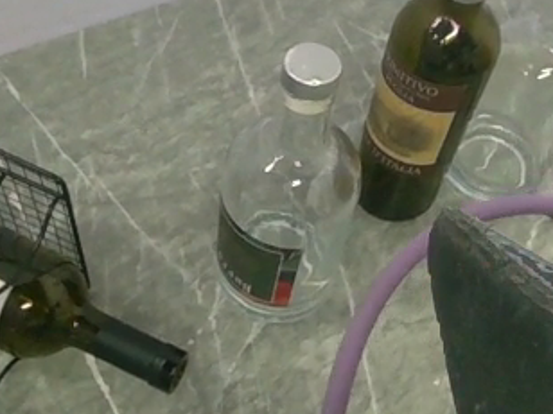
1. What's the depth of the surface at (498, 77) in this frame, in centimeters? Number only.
58.0
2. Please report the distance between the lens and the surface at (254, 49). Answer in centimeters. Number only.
75.4
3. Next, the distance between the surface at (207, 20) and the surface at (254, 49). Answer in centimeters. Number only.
6.1
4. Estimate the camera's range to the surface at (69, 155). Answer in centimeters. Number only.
66.1
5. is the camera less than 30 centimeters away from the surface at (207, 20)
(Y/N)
N.
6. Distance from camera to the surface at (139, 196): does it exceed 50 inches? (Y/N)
N.
